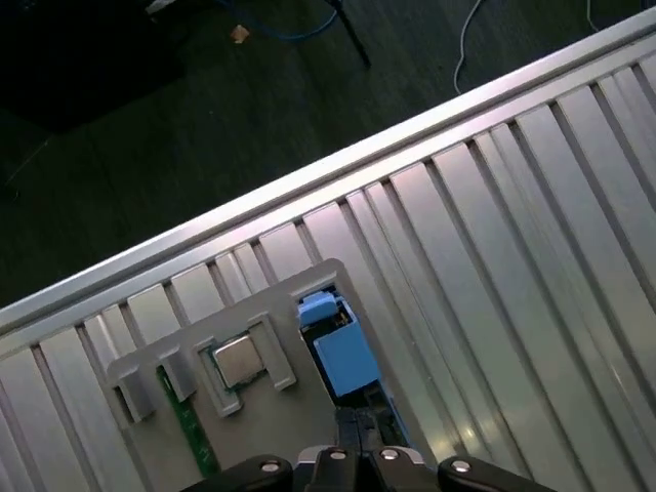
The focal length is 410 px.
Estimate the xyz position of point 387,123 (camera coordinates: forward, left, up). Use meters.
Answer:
(1.148, -0.170, 0.360)

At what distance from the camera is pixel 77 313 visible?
326mm

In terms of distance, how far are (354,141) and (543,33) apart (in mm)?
657

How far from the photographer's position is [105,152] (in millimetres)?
1146

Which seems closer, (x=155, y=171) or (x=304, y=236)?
(x=304, y=236)

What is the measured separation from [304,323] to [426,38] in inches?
49.00

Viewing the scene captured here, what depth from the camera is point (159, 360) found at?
0.971 feet

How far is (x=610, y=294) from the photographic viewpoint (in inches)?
13.03

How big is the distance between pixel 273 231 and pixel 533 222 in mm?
216

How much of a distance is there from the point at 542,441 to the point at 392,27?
1186mm

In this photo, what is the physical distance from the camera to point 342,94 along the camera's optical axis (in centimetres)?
116.1

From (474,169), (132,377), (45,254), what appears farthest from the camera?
(45,254)

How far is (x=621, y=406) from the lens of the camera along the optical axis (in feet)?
1.069

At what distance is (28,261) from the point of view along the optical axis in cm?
112.6

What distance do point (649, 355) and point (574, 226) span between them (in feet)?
0.397

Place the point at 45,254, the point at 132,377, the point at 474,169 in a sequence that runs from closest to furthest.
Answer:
1. the point at 132,377
2. the point at 474,169
3. the point at 45,254

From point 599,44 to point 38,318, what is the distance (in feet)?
1.722

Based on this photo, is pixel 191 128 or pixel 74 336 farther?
pixel 191 128

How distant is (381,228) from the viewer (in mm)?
336

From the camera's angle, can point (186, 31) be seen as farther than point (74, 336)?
Yes

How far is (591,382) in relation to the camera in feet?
1.073

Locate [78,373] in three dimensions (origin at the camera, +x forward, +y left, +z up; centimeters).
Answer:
(32.3, 20.1, -9.9)

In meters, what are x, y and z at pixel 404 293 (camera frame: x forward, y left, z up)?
(0.331, -0.062, -0.035)
